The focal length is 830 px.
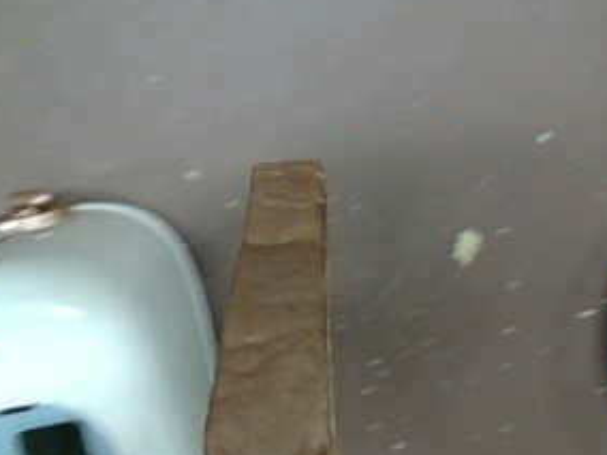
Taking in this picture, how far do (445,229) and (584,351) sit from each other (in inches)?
4.45

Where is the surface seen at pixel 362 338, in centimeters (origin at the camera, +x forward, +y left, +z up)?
(47.2, -3.4, -6.3)

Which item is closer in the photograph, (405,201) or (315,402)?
(315,402)

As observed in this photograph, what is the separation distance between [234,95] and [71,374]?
19.8 cm

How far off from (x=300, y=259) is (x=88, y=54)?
12.26 inches

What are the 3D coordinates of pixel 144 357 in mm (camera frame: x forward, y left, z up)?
(309, 59, -48)

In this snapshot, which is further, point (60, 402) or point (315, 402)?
point (60, 402)

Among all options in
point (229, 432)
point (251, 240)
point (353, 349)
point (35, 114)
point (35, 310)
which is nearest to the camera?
point (229, 432)

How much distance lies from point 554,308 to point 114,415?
0.909 ft

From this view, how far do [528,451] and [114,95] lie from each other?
0.315 m

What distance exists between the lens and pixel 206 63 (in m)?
0.443

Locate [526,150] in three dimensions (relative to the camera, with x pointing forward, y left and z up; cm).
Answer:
(46.1, -12.5, 4.3)

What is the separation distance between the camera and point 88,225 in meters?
0.397

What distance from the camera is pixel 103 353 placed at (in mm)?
300

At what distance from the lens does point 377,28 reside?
44.6 cm

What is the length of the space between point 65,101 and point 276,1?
0.124 meters

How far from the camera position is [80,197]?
449 mm

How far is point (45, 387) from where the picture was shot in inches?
11.76

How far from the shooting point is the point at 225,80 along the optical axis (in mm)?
445

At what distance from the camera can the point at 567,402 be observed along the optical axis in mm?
486

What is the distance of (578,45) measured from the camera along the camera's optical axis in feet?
1.487

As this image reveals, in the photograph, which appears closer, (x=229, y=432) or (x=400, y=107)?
(x=229, y=432)

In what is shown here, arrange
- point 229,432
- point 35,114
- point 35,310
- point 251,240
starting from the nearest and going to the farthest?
point 229,432
point 251,240
point 35,310
point 35,114
